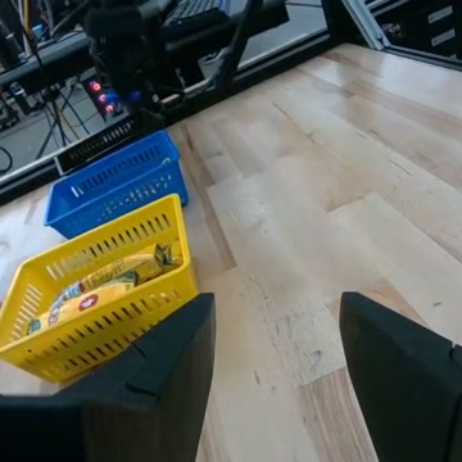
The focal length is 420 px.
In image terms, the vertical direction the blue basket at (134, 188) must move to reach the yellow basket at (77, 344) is down.
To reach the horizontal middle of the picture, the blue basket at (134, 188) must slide right.
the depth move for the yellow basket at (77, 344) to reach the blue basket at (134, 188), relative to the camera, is farther
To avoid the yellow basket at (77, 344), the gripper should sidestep right.
